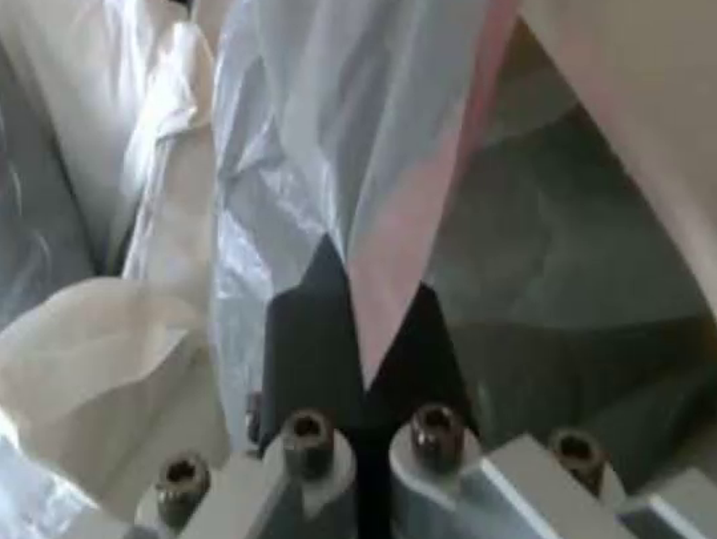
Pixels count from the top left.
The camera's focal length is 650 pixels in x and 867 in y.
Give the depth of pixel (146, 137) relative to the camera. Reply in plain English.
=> Pixel (146, 137) has a depth from the camera of 67.8 cm.
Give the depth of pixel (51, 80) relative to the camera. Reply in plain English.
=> Pixel (51, 80) has a depth from the camera of 69.6 cm.
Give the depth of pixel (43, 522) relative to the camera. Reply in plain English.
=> Pixel (43, 522) has a depth from the camera of 43.5 cm.
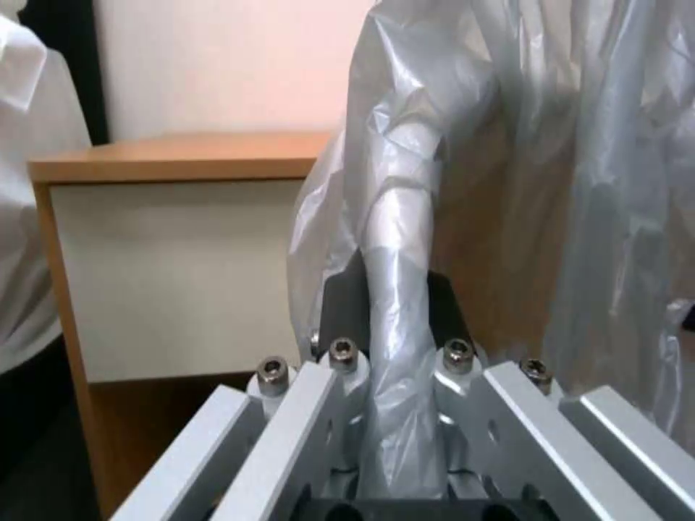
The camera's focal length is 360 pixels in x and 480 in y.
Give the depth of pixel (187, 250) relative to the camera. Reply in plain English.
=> Pixel (187, 250) has a depth from the camera of 31.4 cm.
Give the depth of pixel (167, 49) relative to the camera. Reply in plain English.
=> Pixel (167, 49) has a depth from the camera of 57.0 cm.
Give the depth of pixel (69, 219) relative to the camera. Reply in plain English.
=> Pixel (69, 219) has a depth from the camera of 29.7 cm.
